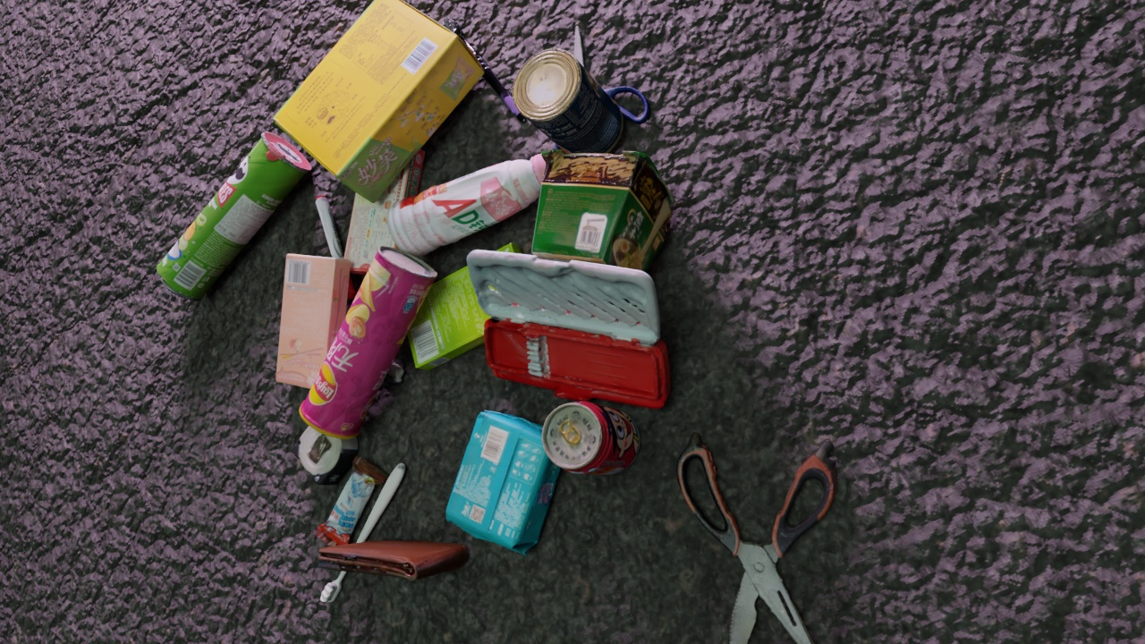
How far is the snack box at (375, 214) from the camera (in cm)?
98.1
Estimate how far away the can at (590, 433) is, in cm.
77.6
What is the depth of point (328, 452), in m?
0.93
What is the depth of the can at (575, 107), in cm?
82.9
